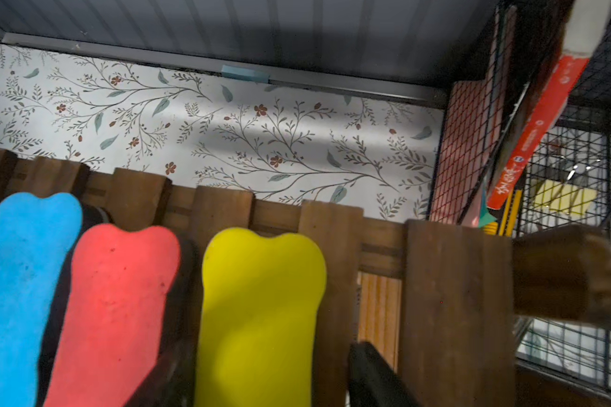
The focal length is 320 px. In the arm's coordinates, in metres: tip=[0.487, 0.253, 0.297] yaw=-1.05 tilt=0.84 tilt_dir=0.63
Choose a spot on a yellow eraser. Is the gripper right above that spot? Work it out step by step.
Yellow eraser: at (257, 316)
Spot straight below the gripper: (277, 357)
Error right in the picture ≈ -0.004 m
Error up in the picture ≈ 0.011 m
Picture right, in the arm's axes = (cos(yaw), sin(yaw)) = (cos(-1.05), sin(-1.05)) = (0.498, -0.867)
Picture up, in the arm's axes = (-sin(yaw), cos(yaw)) = (0.867, 0.498)
Move = error right * picture right + error up * picture up = -0.004 * (0.498, -0.867) + 0.011 * (0.867, 0.498) = (0.008, 0.009) m
New position = tip + move = (0.487, 0.253) + (0.008, 0.009) = (0.495, 0.262) m
Length of the move = sqrt(0.008^2 + 0.009^2) = 0.012 m
Lined up (within 0.02 m)? 0.012 < 0.02, so yes
